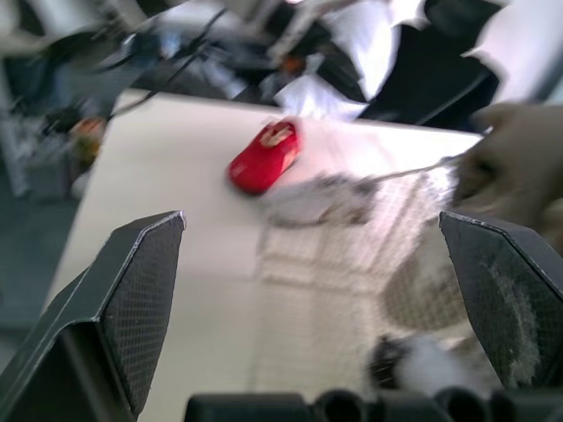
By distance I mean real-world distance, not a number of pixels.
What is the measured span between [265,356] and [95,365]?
31.7 centimetres

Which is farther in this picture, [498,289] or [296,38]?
[296,38]

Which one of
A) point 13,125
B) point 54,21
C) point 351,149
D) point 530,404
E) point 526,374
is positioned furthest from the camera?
point 13,125

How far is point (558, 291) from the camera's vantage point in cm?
6.1

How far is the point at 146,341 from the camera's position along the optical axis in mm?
76

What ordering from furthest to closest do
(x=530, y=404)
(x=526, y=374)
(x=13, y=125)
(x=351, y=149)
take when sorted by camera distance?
1. (x=13, y=125)
2. (x=351, y=149)
3. (x=526, y=374)
4. (x=530, y=404)

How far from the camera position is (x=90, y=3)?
0.33 m

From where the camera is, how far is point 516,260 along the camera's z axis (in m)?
0.07

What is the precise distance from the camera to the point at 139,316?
0.237 ft

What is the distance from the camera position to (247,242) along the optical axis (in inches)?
18.20

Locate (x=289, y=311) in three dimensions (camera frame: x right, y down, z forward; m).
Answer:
(0.008, 0.104, 0.400)

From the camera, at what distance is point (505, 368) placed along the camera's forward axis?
0.245ft

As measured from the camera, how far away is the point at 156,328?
0.08m

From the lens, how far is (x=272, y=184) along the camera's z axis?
534 millimetres

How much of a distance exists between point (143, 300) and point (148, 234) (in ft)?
0.04

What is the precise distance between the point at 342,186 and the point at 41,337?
17.95 inches

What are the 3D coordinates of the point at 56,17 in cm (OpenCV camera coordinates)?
(-19.4, -16.8, 32.9)

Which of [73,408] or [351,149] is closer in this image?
[73,408]

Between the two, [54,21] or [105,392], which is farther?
[54,21]

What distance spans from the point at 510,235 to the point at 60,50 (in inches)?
15.96

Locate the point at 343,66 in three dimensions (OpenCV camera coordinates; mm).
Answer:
(64, -153, 400)

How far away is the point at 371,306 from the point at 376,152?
34.1 cm

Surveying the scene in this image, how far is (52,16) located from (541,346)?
405 mm
